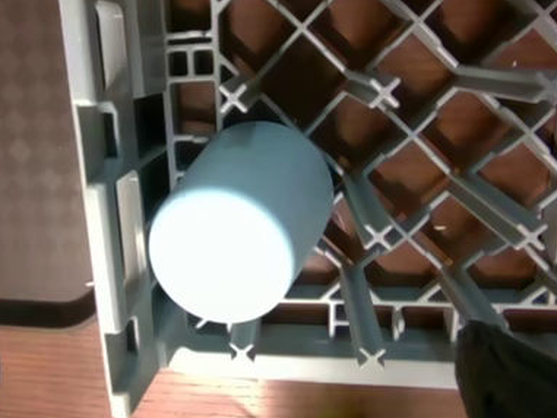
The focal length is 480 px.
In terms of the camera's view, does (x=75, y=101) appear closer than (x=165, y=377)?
Yes

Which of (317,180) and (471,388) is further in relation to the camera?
(317,180)

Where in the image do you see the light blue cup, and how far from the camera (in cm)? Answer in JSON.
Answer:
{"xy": [243, 221], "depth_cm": 16.8}

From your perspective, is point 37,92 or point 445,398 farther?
point 445,398

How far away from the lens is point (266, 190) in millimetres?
178

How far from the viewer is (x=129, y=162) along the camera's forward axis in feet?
0.650

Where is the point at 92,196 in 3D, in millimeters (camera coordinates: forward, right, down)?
(174, -71, -5)

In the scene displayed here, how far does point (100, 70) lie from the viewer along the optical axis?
0.546 feet

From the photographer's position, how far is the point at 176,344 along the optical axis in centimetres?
26.6

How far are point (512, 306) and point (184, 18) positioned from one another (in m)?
0.235

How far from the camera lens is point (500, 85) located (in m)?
0.200

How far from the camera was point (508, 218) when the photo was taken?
0.626 ft

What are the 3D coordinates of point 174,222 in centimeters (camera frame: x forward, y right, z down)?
(17.3, -3.9, 0.5)

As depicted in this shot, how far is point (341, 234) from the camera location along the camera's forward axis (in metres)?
0.282

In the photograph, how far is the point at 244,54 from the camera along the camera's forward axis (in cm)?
25.3

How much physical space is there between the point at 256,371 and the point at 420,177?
0.144 metres

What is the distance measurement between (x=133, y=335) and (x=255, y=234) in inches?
3.64

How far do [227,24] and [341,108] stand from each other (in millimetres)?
76
